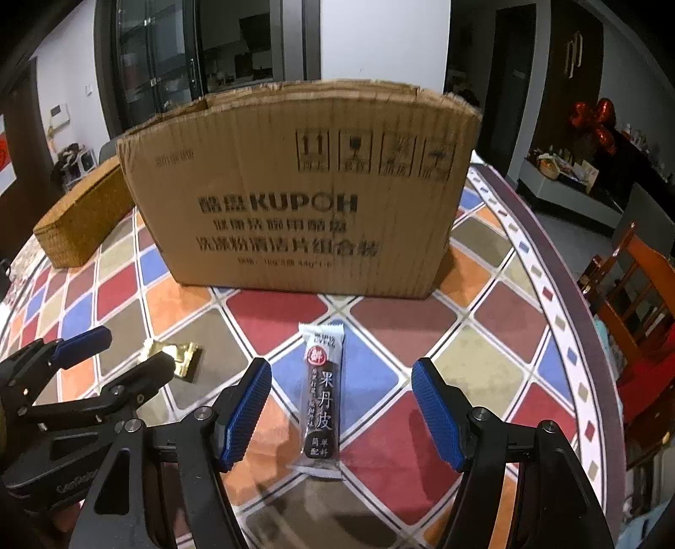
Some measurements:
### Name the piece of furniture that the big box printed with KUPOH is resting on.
A table with a colourful diamond pattern

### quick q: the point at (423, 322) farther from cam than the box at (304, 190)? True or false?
True.

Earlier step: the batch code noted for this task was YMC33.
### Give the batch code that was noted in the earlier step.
The batch code noted earlier was YMC33.

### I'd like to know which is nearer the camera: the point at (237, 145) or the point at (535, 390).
The point at (237, 145).

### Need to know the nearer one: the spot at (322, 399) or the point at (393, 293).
The spot at (322, 399).

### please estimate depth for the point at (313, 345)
16 cm.

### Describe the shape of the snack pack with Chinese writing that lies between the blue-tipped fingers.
It is long, narrow and roughly rectangular, like a stick.

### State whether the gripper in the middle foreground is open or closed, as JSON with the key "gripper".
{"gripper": "open"}

